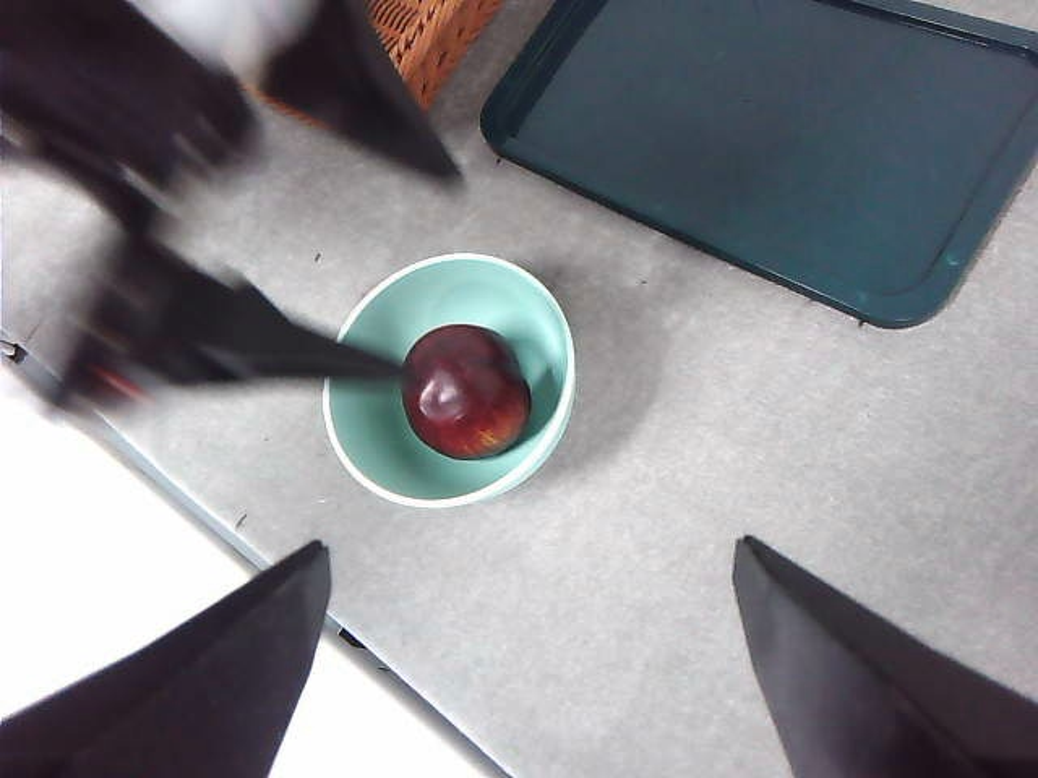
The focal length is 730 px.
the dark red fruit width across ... 58mm.
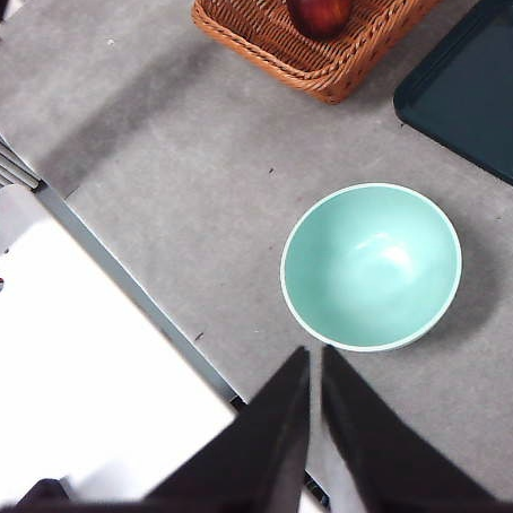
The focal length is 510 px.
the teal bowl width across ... 119mm.
